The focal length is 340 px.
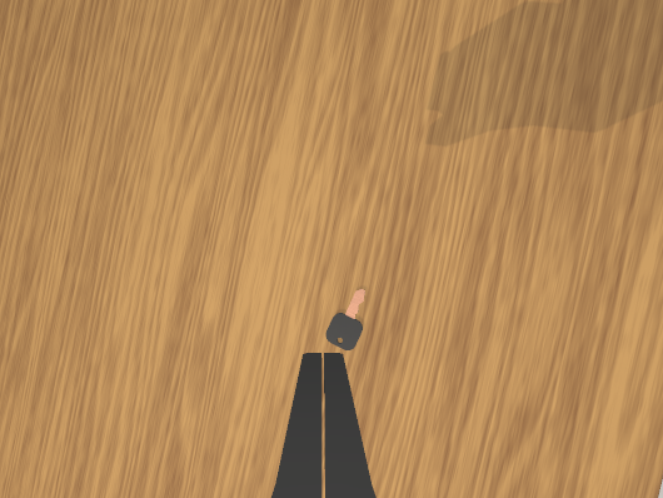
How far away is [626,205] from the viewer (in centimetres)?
20.2

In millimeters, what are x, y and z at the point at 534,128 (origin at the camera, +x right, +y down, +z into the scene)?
(123, -73, 213)

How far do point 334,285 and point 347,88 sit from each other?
13.4 centimetres

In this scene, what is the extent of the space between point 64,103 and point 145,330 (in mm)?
198

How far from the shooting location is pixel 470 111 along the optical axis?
22.0 cm

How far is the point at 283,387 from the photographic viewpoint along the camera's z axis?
22.9 centimetres

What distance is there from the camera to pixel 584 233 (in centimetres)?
20.5

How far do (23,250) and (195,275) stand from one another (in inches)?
6.28

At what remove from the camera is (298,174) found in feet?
0.775

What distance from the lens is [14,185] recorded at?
0.908 ft

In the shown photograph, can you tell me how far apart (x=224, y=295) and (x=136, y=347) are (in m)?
0.082

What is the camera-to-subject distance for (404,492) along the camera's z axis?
0.693 ft

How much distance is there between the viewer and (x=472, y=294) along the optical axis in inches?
8.37

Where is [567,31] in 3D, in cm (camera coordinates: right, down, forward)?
(14.1, -13.0, 21.3)
